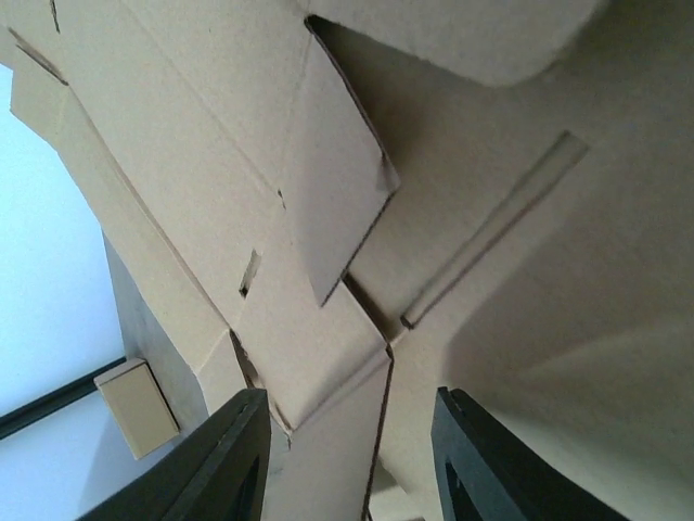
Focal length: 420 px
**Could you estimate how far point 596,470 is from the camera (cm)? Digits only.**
8.1

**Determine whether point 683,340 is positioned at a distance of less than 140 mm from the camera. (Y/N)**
Y

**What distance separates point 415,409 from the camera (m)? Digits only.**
0.118

